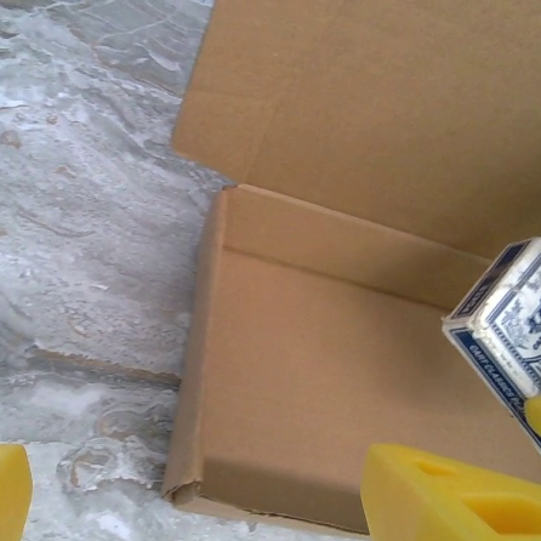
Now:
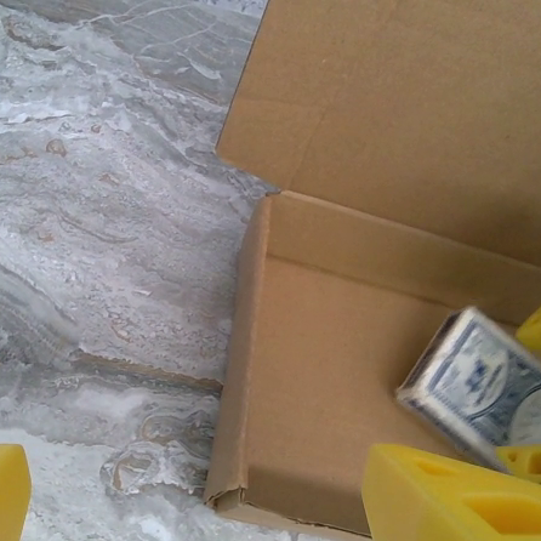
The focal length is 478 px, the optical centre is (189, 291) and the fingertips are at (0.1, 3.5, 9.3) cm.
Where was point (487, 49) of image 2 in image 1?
[431, 46]
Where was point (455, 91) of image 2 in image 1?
[403, 87]
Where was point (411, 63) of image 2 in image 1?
[361, 59]
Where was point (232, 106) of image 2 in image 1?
[185, 98]
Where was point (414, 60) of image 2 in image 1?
[363, 55]
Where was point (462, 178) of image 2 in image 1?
[413, 173]
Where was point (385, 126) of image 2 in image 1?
[337, 121]
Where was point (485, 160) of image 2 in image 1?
[434, 155]
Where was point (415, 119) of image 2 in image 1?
[366, 114]
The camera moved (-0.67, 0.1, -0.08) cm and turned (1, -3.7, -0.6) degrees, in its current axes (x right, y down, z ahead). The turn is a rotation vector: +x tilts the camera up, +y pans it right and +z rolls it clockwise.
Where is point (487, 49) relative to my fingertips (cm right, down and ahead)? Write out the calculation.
Same point in image 1: (431, 46)
Lens distortion: small
Without the rotation = (431, 46) rotated by (-1, 3.7, 0.6) degrees = (471, 51)
Parallax in x = 471 - 487 = -16 px
Pixels from centre = 471 - 189 = 282 px
Depth = (focal length × move right - pixels from centre × move ahead) / parallax = (478 × (-0.67) - 282 × (-0.08)) / (-16) = (-320.26 - (-22.56)) / (-16) = -297.7 / (-16) = 18.6 cm
Right of the camera ≈ 11.8 cm
Down from the camera ≈ -9.6 cm
Offset = (right, down, depth) - fingertips = (11.8, -9.6, 18.6) - (0.1, 3.5, 9.3) = (11.7, -13.1, 9.3) cm
Between the fingers? no
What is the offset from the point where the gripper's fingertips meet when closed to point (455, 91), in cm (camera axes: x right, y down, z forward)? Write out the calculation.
Same point in image 1: (403, 87)
Lens distortion: small, but there's too little parallax to triangulate reliably
Depth by eye ≈ 20.5 cm
Right of the camera ≈ 11.6 cm
Down from the camera ≈ -8.7 cm
Offset = (right, down, depth) - fingertips = (11.6, -8.7, 20.5) - (0.1, 3.5, 9.3) = (11.5, -12.2, 11.2) cm
Between the fingers? no
